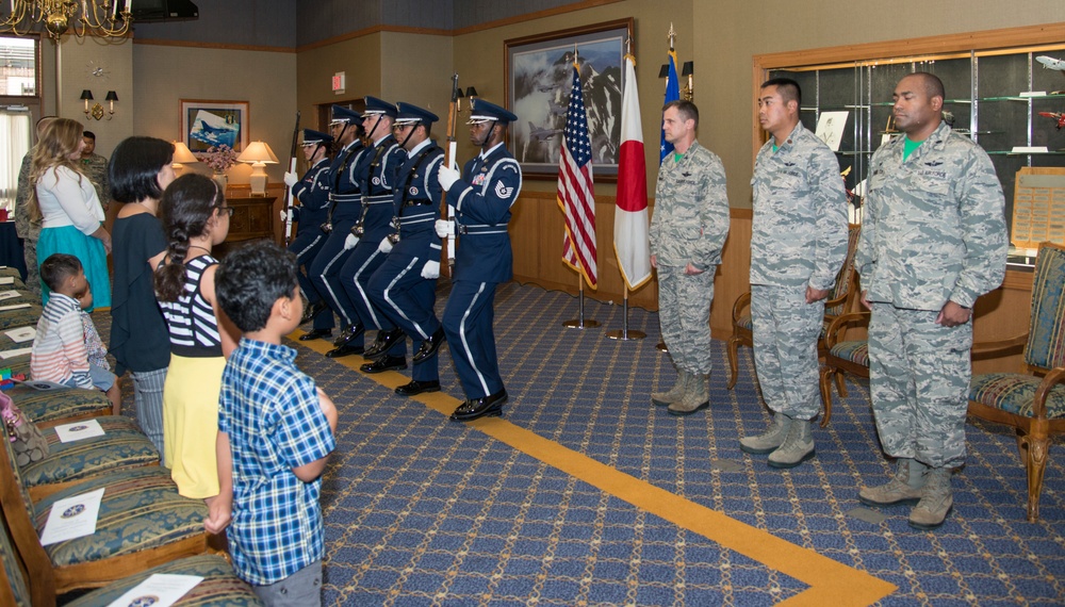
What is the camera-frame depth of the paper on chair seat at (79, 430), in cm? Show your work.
Edge pixels: (57, 435), (101, 426)
True span parallel to the image plane: about 16.1 cm
Apparent span = sqrt((101 - 57)^2 + (435 - 426)^2) = 45 px
Focal length: about 910 px
Depth = focal length * true span / apparent span = 910 * 16.1 / 45 = 325.6 cm
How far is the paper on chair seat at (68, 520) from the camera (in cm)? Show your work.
Edge pixels: (41, 544), (104, 489)
True span parallel to the image plane: about 23.4 cm
Apparent span = sqrt((104 - 41)^2 + (544 - 489)^2) = 84 px
Depth = focal length * true span / apparent span = 910 * 23.4 / 84 = 253.5 cm
